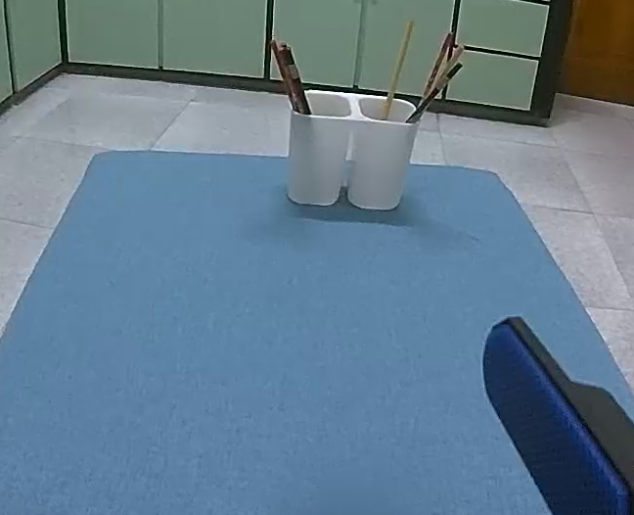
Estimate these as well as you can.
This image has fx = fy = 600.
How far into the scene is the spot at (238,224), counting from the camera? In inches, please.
roughly 27.1 in
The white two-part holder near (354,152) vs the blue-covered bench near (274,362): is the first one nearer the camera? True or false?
false
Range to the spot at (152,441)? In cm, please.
roughly 43.4 cm
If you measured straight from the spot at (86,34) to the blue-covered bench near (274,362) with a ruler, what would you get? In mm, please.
roughly 2328 mm
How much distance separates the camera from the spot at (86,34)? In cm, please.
roughly 235.7 cm
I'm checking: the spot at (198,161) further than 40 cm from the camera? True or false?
true
